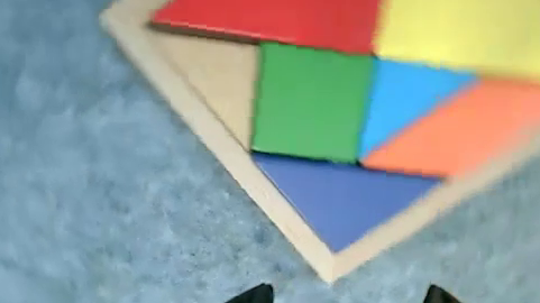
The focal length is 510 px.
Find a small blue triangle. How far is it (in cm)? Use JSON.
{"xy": [406, 91], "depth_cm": 16.2}
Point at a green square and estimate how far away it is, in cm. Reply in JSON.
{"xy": [312, 91], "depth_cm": 16.2}
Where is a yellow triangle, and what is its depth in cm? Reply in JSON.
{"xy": [465, 7], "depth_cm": 15.3}
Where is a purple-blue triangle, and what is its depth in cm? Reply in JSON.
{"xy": [342, 200], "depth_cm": 18.1}
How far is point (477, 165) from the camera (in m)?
0.17
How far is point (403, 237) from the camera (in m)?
0.19
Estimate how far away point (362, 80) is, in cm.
16.1
